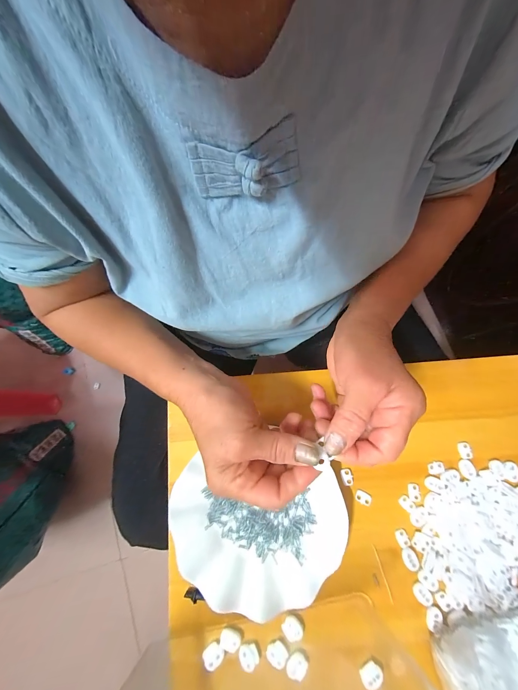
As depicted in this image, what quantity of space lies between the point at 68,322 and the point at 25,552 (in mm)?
591

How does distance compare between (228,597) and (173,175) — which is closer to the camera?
(173,175)

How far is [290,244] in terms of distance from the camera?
0.675ft

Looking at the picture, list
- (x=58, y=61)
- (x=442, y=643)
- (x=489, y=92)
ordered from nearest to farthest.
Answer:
(x=58, y=61) < (x=489, y=92) < (x=442, y=643)

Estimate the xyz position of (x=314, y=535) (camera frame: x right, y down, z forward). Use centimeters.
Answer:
(6.2, 21.1, 27.0)

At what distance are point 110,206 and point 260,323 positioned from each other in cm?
15.2

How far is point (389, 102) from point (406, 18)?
31 mm

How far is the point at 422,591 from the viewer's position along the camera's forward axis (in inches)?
10.58

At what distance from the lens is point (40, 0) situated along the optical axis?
107 mm

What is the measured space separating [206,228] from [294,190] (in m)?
0.072

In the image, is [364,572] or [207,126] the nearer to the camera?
[207,126]

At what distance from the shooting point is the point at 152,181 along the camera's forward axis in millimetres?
157

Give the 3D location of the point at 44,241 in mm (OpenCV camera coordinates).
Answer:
(-149, -72, 169)

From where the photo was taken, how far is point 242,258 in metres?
0.209

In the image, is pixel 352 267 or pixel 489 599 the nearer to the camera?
pixel 352 267

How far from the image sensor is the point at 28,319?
672 mm

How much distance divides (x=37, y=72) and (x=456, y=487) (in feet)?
1.595

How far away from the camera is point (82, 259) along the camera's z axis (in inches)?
7.57

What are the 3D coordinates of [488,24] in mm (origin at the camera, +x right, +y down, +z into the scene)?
(124, -174, 132)

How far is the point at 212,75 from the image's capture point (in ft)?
0.380

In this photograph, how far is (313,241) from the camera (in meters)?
0.208

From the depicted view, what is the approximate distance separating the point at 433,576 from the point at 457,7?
46.5 centimetres

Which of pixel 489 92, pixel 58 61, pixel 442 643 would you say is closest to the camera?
pixel 58 61
